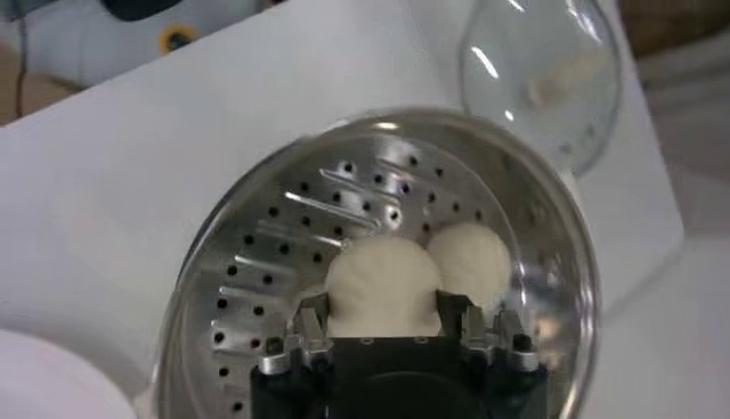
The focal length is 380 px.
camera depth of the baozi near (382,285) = 0.222 m
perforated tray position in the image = (286,262)
